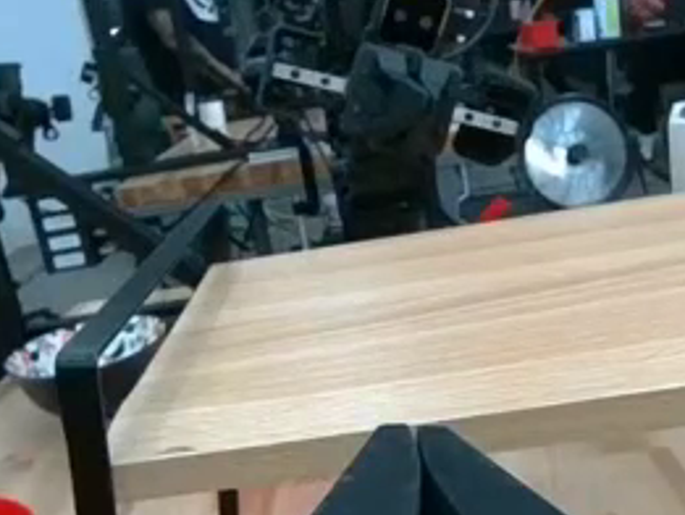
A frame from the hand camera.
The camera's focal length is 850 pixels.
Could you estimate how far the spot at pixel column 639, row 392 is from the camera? 211 mm
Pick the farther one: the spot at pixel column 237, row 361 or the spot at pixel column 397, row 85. the spot at pixel column 397, row 85
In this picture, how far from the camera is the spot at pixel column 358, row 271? 358 mm
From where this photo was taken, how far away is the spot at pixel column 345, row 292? 333 mm
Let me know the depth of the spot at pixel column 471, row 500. 82 mm
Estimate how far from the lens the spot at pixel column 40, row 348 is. 657 mm
